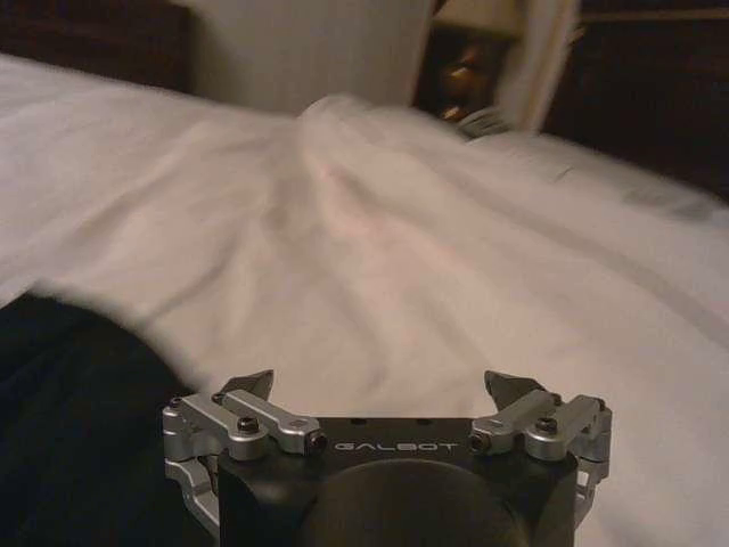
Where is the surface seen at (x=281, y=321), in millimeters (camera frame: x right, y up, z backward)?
(-72, -43, -412)

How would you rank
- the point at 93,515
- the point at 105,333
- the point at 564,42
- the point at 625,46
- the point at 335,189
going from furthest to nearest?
1. the point at 564,42
2. the point at 625,46
3. the point at 335,189
4. the point at 105,333
5. the point at 93,515

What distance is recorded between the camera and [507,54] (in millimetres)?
2164

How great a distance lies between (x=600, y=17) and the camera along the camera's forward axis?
153.9 cm

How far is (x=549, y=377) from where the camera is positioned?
30.8 centimetres

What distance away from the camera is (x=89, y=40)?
2.338m

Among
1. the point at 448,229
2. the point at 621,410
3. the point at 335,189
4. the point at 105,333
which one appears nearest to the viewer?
the point at 621,410

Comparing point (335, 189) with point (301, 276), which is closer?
point (301, 276)

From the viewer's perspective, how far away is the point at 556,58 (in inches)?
71.33

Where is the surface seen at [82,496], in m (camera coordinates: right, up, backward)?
(-0.139, -0.111, -0.222)

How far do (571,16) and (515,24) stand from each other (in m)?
0.246

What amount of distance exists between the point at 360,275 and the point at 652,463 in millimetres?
353

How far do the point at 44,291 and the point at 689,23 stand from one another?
165.4 cm

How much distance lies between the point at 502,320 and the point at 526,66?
2.018m

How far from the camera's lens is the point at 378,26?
119.25 inches

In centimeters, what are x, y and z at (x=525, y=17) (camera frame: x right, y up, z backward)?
(76.8, 119.4, -204.3)

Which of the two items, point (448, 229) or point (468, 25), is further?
point (468, 25)

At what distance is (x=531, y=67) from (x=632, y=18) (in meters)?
0.576

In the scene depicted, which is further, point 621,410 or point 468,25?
point 468,25

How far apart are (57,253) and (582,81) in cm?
178.7

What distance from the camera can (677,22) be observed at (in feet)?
4.222

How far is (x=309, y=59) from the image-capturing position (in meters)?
3.038

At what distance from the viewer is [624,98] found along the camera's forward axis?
144.9 cm
